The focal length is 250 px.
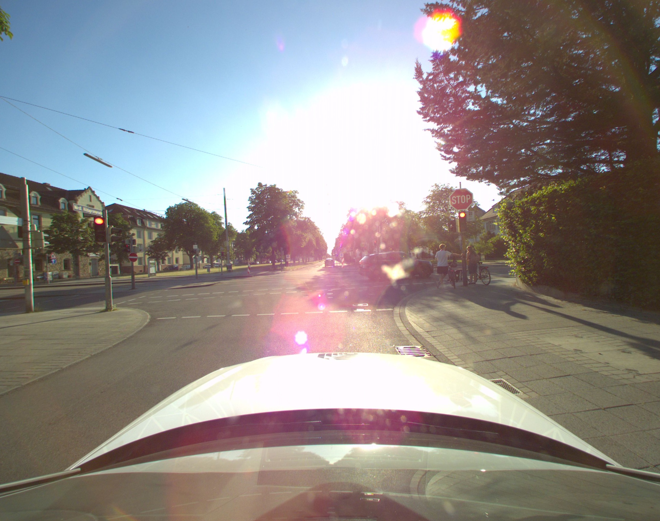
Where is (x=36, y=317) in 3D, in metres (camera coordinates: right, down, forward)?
(-9.03, 1.75, 7.46)

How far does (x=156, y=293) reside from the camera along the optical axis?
42.7ft

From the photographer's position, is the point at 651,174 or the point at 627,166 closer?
the point at 651,174

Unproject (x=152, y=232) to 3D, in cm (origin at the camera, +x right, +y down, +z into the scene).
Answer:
(-4825, -704, 6532)

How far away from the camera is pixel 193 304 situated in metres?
9.43

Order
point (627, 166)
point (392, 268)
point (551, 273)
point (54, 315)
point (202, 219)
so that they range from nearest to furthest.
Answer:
point (627, 166) → point (551, 273) → point (54, 315) → point (392, 268) → point (202, 219)

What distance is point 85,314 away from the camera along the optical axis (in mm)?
7673

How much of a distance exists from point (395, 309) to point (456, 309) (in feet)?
5.15

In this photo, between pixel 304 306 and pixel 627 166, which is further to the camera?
pixel 304 306

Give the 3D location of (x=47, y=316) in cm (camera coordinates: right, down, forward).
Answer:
(-889, 175, 764)

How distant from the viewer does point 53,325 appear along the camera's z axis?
6.08m

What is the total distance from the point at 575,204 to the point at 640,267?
5.55 ft

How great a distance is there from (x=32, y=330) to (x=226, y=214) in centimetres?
3071

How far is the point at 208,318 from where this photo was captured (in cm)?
682

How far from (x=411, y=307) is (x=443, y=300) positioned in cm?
120

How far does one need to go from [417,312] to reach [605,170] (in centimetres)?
493

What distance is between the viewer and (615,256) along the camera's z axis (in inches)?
200

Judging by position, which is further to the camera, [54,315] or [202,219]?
[202,219]

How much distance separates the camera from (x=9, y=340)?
195 inches

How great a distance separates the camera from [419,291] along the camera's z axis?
33.4 feet

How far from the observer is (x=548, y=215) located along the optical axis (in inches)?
247

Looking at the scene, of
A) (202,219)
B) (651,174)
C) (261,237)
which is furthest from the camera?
(202,219)

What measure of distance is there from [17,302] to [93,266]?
4879 cm
